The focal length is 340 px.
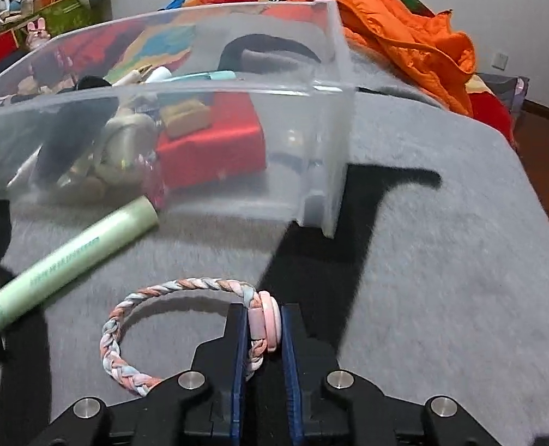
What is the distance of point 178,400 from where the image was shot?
6.8 centimetres

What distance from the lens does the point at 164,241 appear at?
0.513 feet

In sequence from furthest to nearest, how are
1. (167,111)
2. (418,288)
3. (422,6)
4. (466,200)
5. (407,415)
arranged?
(422,6) → (466,200) → (418,288) → (167,111) → (407,415)

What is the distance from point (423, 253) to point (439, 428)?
102mm

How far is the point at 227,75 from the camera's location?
0.807 ft

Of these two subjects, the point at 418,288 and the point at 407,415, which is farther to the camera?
the point at 418,288

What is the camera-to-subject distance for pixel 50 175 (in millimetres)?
156

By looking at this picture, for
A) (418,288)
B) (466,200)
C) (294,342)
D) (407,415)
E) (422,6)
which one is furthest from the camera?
(422,6)

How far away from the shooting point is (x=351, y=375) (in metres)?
0.079

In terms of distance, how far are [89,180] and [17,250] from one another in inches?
2.47

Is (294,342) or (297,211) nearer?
(294,342)

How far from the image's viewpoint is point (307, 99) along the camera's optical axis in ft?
0.354

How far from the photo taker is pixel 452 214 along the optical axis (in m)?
0.161

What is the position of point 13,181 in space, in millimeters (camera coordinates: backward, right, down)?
(-164, -164, -27)

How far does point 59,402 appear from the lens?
98 millimetres

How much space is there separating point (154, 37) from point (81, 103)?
6.16 inches

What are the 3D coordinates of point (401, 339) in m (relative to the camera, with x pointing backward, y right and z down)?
(-0.124, 0.052, 0.047)

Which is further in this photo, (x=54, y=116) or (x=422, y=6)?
(x=422, y=6)

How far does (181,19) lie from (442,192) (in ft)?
0.732

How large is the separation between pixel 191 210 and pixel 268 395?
0.321 feet

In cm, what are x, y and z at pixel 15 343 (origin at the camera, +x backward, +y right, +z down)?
(-11.3, -11.8, 5.4)

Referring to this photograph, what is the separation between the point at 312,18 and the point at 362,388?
23.4 centimetres

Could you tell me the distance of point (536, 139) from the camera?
1377mm
